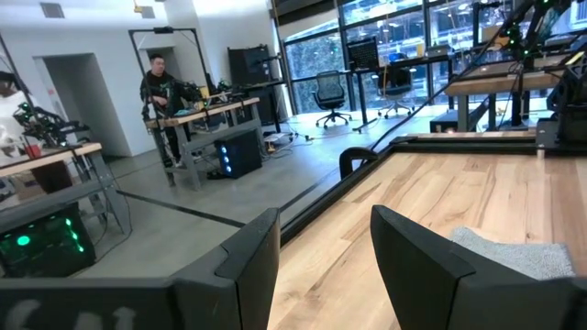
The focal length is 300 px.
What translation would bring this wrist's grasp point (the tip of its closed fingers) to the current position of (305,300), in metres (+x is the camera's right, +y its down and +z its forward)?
(0.001, 0.136, 0.237)

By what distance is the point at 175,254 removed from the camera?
1.904 metres

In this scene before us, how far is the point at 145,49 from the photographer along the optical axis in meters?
3.511

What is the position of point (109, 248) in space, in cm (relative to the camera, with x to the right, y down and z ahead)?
(-136.5, 59.2, 214.9)

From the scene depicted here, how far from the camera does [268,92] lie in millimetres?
3975

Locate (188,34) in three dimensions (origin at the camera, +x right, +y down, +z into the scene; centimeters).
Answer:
(-136.2, -168.4, 372.1)

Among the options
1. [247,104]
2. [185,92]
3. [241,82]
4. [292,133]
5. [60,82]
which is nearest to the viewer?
[185,92]

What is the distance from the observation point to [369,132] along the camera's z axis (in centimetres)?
387.7

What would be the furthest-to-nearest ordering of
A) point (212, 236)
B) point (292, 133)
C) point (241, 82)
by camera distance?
1. point (292, 133)
2. point (241, 82)
3. point (212, 236)

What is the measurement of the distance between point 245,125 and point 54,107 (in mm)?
2629

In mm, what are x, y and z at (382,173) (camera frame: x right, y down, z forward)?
(193, 13, 663)

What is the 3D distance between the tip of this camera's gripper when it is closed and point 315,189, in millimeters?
2407

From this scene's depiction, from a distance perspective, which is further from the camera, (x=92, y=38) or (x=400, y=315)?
(x=92, y=38)

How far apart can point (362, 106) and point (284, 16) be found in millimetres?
2192

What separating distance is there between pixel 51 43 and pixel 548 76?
16.692ft

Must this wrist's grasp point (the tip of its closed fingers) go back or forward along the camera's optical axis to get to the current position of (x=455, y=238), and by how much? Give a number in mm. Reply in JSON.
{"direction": "forward", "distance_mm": 257}

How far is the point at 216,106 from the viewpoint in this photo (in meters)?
3.125

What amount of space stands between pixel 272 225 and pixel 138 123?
5.134 meters

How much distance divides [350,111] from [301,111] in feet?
3.199

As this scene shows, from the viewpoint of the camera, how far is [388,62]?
11.880 ft

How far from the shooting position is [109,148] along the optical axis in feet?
15.372

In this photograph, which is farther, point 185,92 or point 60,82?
point 60,82

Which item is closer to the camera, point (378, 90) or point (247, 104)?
point (247, 104)

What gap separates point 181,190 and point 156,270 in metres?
1.427

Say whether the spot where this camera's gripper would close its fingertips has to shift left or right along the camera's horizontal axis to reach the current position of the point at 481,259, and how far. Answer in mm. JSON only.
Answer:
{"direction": "right", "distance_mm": 31}

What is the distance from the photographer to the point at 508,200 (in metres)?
0.466

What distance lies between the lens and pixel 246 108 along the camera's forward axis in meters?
3.582
